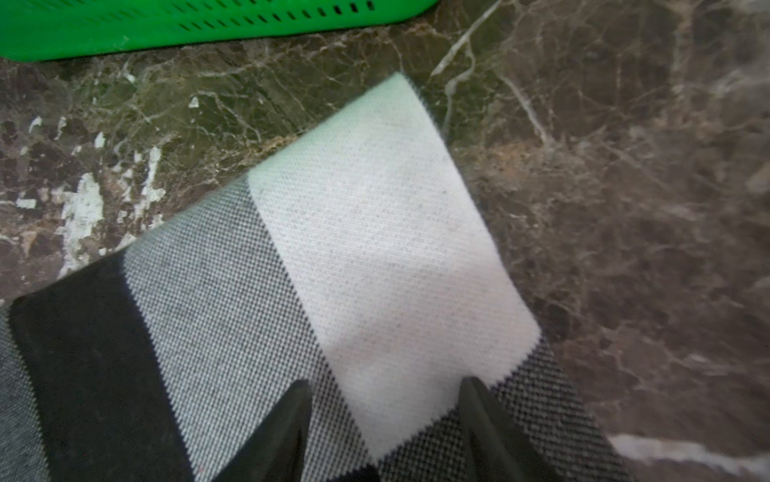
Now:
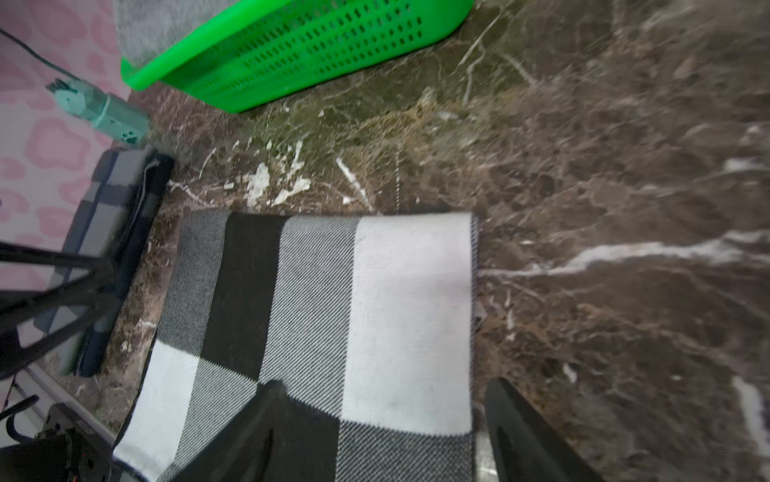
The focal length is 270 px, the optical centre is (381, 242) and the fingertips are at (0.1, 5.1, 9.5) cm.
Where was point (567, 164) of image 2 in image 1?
[588, 296]
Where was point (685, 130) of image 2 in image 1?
[753, 279]
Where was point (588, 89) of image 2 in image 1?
[627, 176]
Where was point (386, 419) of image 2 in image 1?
out of view
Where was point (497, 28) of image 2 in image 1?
[496, 24]
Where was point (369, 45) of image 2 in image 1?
[273, 4]
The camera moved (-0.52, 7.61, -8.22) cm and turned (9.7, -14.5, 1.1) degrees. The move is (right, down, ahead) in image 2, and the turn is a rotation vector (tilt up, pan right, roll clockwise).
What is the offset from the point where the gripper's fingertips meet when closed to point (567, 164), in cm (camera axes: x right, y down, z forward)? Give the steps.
Same point in image 1: (588, 296)
Lens distortion: small
Corrected for the turn = (588, 296) rotated by (-9.7, 14.5, -1.1) degrees = (748, 364)
Parallax in y = 364 − 164 = 200 px
Pixels from centre = 364 − 242 = 122 px
Depth = (focal length × move down − pixels from centre × move ahead) / parallax = (270 × 7.61 − 122 × (-8.22)) / 200 = (2054.7 − (-1002.84)) / 200 = 3057.54 / 200 = 15.3 cm
Right of the camera ≈ 10.6 cm
Down from the camera ≈ -4.1 cm
Offset = (right, down, depth) − fingertips = (10.6, -4.1, 15.3) − (0.1, 5.1, 9.5) = (10.5, -9.2, 5.8) cm
Between the fingers? no
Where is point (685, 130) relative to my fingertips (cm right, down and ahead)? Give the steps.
Same point in image 1: (753, 279)
Lens distortion: small
Corrected for the turn = (753, 279) rotated by (-9.7, 14.5, -1.1) degrees = (1106, 354)
Parallax in x = 1106 − 685 = 421 px
Pixels from centre = 1106 − 381 = 725 px
Depth = (focal length × move right − pixels from centre × move ahead) / parallax = (270 × (-0.52) − 725 × (-8.22)) / 421 = (-140.4 − (-5959.5)) / 421 = 5819.1 / 421 = 13.8 cm
Right of the camera ≈ 15.6 cm
Down from the camera ≈ -5.3 cm
Offset = (right, down, depth) − fingertips = (15.6, -5.3, 13.8) − (0.1, 5.1, 9.5) = (15.5, -10.4, 4.3) cm
Between the fingers? no
